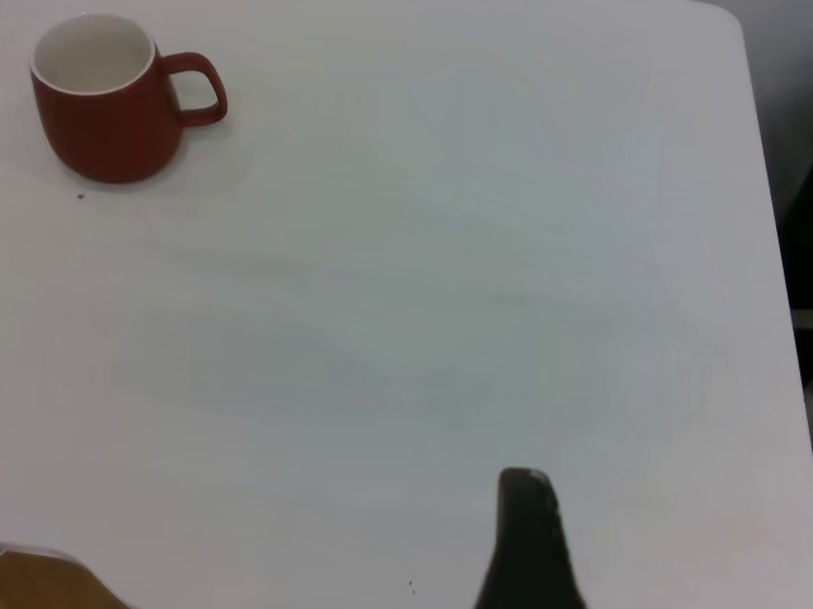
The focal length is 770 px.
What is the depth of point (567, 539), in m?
0.46
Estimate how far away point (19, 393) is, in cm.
48.4
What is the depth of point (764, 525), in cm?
47.5
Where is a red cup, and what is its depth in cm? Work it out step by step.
Pixel: (108, 121)
Endpoints: (50, 145), (161, 53)
Apparent size = sqrt((161 - 50)^2 + (145 - 53)^2) = 144 px
True size ≈ 10.1 cm
Distance from the camera = focal length * true size / apparent size = 770 * 10.1 / 144 = 54.0 cm
